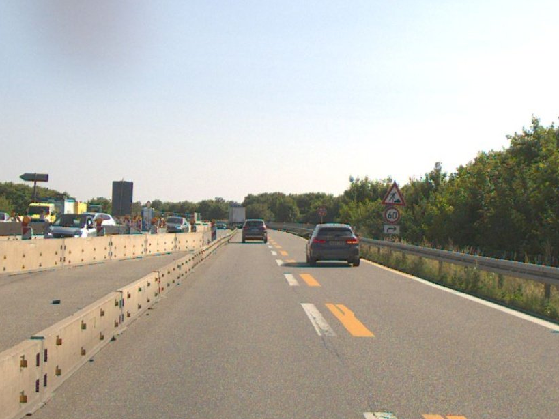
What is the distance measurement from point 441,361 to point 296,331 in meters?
3.21

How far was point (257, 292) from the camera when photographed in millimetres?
23099

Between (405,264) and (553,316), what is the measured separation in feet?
62.6

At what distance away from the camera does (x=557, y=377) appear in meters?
11.0

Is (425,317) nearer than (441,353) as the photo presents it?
No

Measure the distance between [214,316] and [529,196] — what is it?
2219cm

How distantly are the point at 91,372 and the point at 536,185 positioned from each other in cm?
2917

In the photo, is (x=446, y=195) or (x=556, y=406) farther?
(x=446, y=195)

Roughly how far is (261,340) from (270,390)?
13.3ft

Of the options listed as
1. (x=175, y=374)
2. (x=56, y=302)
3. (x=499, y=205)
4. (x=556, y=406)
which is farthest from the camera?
(x=499, y=205)

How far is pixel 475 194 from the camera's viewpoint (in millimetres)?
48464

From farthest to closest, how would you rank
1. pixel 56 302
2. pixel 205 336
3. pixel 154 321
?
pixel 56 302, pixel 154 321, pixel 205 336

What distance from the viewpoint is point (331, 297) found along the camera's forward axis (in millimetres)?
21977

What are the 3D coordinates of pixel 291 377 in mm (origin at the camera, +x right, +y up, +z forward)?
(109, -1544, 10603)

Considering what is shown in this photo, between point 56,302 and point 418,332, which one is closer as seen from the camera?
point 418,332

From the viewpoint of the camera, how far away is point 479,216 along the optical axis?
1866 inches

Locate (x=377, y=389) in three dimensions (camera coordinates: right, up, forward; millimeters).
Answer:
(887, -1564, 10026)

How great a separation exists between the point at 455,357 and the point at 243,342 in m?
2.72

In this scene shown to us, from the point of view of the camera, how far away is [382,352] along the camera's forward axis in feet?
41.9

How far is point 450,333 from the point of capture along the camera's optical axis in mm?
15140

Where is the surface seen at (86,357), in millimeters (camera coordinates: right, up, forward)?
(-1992, -1460, 11370)

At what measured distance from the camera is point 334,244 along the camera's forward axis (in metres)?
37.7

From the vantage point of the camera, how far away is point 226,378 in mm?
10450
